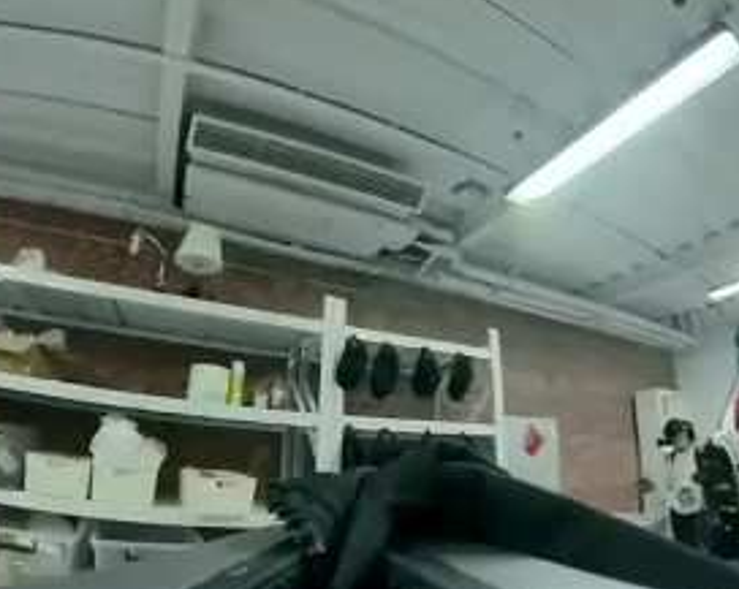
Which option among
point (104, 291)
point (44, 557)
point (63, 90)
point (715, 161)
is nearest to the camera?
point (44, 557)

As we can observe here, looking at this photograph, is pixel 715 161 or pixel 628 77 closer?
pixel 628 77

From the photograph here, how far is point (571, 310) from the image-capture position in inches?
139.48

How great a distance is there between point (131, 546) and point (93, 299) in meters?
1.06

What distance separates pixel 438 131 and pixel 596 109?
0.85 meters

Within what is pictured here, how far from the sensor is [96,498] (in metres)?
1.28

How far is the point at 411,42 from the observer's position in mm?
1686

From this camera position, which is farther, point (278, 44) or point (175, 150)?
point (175, 150)

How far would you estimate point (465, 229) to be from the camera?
288.5 centimetres

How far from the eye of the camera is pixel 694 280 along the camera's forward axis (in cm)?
354.9

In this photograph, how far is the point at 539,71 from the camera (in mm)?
1780

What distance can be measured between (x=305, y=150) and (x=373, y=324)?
4.332 feet

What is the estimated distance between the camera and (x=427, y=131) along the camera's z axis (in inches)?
86.95

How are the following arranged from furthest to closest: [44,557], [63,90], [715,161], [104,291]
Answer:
[715,161]
[63,90]
[104,291]
[44,557]

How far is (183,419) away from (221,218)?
122.0 centimetres

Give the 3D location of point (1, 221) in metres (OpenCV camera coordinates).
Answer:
(-2.199, -0.476, 1.951)

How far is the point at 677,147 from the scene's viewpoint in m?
2.15

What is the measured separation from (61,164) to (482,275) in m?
3.03

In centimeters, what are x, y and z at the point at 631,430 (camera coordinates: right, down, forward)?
(283.7, 142.5, 388.7)

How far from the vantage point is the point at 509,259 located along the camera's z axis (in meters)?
3.60

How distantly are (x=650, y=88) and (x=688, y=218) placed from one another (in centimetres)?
208.0

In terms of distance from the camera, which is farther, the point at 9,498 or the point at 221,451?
the point at 221,451

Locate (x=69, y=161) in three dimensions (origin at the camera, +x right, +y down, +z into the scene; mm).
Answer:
(-1967, -909, 2294)
